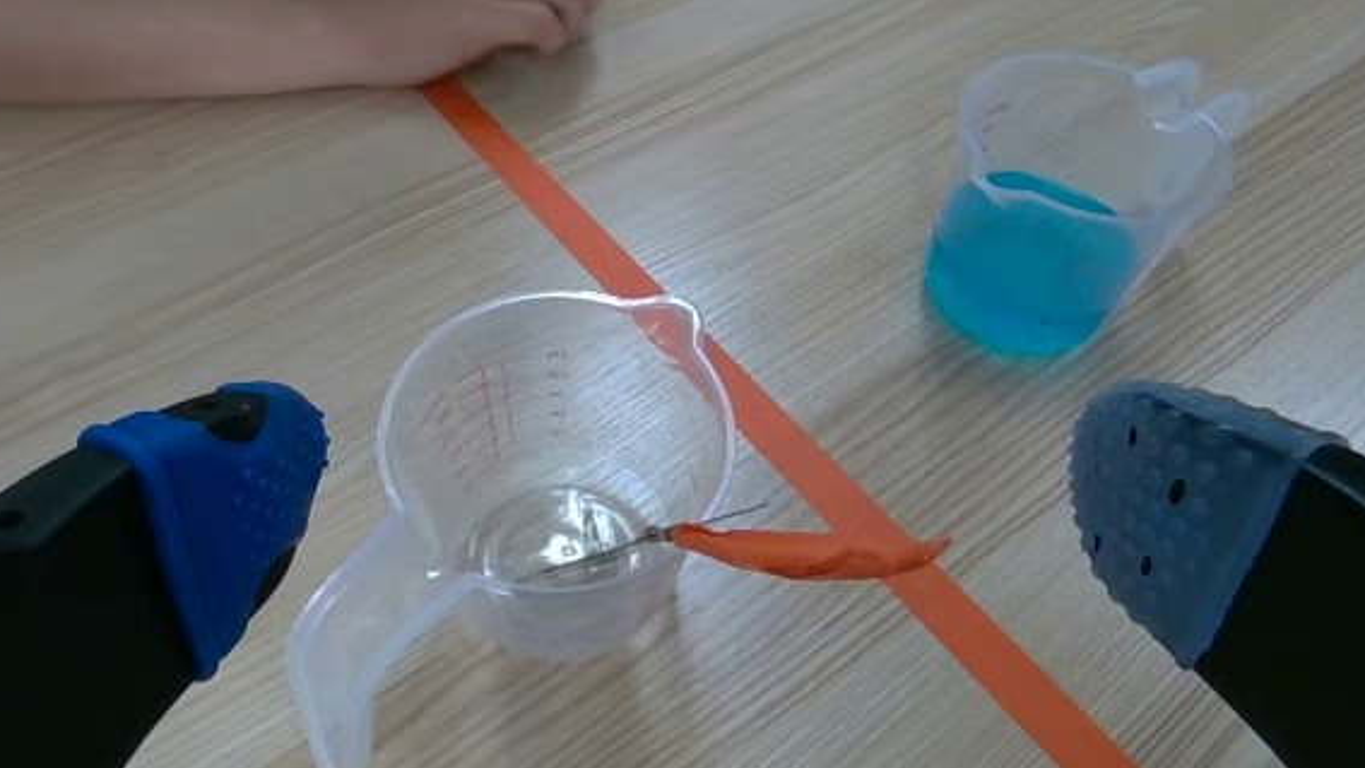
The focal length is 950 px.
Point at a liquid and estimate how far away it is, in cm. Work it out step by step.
Pixel: (1026, 273)
Edges: (939, 229), (1116, 305)
Span in pixels = √((1116 − 939)² + (305 − 229)²) = 193 px
Physical span ≈ 6.9 cm
Distance from the camera = focal length × physical span / span in pixels = 950 × 6.9 / 193 = 34.0 cm
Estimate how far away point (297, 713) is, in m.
0.288
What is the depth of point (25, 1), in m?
0.407
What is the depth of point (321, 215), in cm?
41.5
